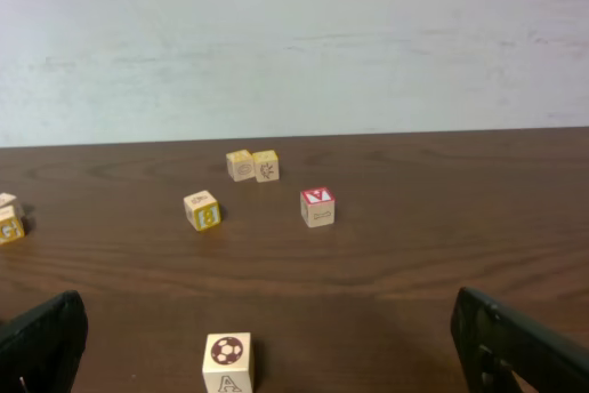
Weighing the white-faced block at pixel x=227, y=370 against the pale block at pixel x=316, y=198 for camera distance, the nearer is the white-faced block.
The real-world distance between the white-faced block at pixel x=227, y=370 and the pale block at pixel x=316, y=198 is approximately 0.20 m.
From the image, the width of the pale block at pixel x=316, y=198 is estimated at 0.03 m.
